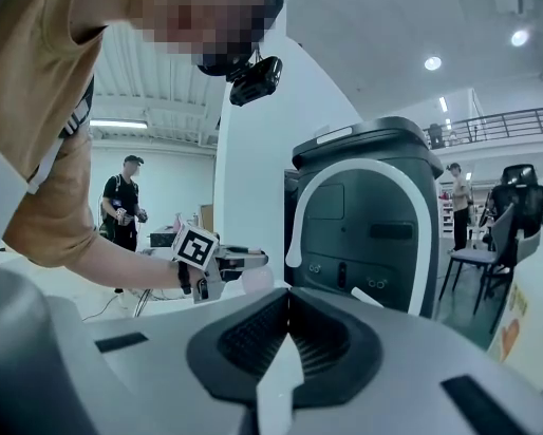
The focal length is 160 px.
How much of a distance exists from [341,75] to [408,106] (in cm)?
252.9

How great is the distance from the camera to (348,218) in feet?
1.52

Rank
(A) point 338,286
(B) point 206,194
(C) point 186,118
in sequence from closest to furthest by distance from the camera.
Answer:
(A) point 338,286, (C) point 186,118, (B) point 206,194

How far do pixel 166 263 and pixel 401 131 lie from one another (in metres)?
0.63

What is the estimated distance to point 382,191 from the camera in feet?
1.26

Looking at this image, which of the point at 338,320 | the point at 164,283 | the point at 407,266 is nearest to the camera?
the point at 338,320

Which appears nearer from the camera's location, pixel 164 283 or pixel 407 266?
pixel 164 283

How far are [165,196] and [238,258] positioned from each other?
139.74 inches

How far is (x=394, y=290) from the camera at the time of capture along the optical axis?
1.148ft

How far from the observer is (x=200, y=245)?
0.918 ft

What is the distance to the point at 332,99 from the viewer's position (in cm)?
200.5

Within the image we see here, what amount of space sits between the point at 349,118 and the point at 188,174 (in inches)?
132.37

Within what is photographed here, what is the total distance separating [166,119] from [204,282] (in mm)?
3514

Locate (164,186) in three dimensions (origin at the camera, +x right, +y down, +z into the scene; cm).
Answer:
(-227.7, -63.2, 307.5)

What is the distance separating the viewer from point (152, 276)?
0.906ft

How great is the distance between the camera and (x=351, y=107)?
91.04 inches

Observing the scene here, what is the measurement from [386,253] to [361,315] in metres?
0.42

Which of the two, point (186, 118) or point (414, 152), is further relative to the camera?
point (186, 118)

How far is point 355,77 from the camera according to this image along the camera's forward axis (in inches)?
117.07

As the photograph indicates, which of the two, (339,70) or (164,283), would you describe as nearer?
(164,283)

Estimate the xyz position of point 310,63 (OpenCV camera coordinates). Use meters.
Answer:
(0.520, -2.318, 1.778)

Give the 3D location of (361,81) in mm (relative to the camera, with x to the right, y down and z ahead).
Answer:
(2335, -3657, 3052)

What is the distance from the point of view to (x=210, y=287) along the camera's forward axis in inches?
12.00
